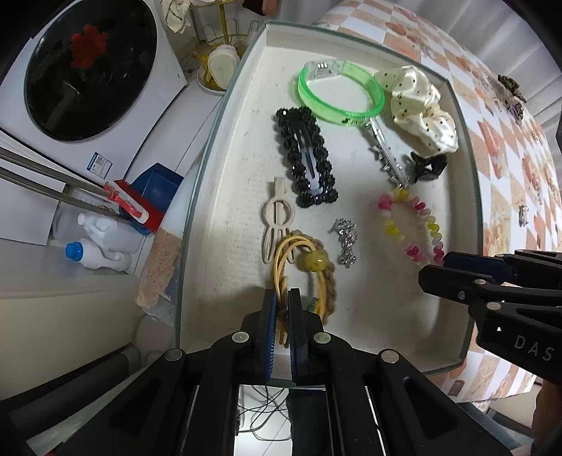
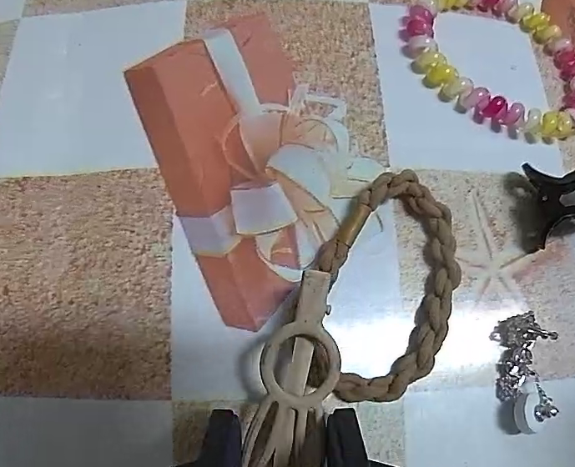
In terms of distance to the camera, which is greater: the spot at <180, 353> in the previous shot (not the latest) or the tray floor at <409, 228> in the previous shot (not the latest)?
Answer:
That would be the tray floor at <409, 228> in the previous shot (not the latest).
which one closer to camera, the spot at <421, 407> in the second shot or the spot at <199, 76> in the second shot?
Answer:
The spot at <421, 407> in the second shot is the nearer one.
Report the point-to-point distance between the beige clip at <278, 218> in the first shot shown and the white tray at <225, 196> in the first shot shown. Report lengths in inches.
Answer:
Estimated: 1.5 in.
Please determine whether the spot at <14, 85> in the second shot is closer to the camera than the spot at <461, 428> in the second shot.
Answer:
no
